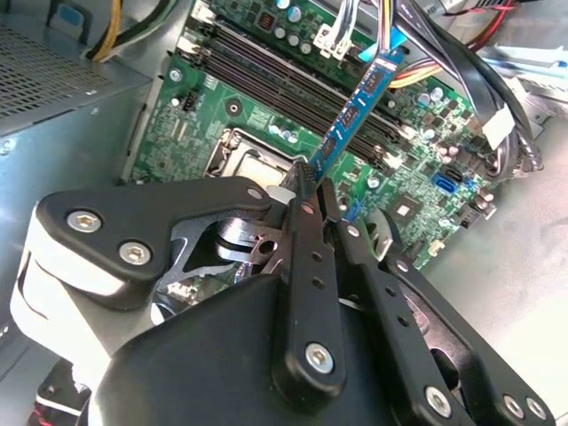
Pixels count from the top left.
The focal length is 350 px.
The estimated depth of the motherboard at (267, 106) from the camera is 0.24 m.
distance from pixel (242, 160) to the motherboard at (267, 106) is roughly 0.04 m
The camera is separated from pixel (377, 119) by 0.23 m.
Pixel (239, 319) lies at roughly 0.08 m from the camera.
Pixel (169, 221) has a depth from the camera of 0.09 m.
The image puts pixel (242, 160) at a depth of 0.25 m.
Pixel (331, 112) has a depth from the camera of 0.23 m.
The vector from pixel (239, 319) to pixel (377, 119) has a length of 0.19 m.
